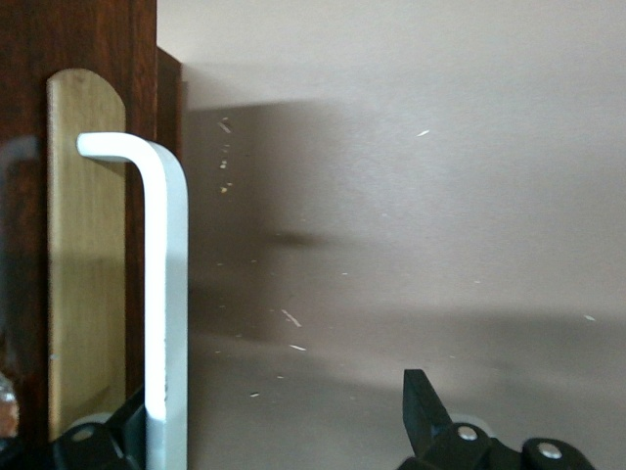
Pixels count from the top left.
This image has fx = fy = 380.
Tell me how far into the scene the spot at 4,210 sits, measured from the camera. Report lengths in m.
0.110 meters.
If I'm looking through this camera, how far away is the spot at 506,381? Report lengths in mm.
228 millimeters.
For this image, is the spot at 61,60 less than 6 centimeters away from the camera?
No.
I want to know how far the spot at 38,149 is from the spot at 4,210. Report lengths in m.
0.022 meters.
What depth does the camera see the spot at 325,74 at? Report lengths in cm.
25.2 centimeters.
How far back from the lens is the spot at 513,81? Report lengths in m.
0.221 meters.
